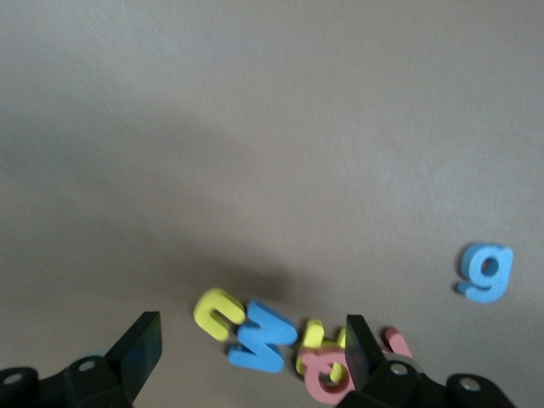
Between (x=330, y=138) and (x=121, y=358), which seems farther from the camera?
(x=330, y=138)

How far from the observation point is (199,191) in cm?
18.1

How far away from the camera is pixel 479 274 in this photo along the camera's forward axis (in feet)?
0.598

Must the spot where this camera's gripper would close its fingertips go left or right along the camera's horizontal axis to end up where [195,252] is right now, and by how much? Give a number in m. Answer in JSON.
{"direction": "left", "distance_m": 0.034}

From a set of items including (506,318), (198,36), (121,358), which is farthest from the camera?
(506,318)

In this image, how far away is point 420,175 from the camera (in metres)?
0.181

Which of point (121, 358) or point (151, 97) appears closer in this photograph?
point (121, 358)

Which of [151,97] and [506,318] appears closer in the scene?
[151,97]

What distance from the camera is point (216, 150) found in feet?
0.582

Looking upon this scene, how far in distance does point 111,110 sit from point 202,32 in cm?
6.3

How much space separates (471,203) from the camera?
0.184m

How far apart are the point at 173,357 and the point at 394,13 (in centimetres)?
22.7

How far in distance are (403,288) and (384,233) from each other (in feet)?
0.116

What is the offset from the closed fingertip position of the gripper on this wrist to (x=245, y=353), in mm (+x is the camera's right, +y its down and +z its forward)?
(-7, 22, 25)

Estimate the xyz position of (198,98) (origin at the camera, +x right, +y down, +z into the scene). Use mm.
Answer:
(-40, -58, 173)

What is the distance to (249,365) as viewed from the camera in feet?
0.624

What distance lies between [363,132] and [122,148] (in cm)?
13.0

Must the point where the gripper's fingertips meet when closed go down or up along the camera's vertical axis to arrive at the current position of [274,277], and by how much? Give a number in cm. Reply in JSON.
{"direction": "up", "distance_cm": 2.2}

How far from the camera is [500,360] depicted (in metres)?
0.198

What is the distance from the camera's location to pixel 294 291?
19.0 centimetres

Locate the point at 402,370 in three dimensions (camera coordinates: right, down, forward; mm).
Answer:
(41, 52, 104)

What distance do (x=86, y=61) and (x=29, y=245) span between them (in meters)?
0.106

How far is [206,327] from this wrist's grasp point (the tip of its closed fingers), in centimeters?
3.5

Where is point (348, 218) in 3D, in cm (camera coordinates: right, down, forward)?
(4.1, 0.6, 18.4)

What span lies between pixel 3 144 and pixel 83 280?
0.084 meters

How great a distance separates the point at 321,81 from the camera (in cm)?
17.3

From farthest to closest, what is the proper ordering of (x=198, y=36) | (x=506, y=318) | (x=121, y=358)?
(x=506, y=318) → (x=198, y=36) → (x=121, y=358)
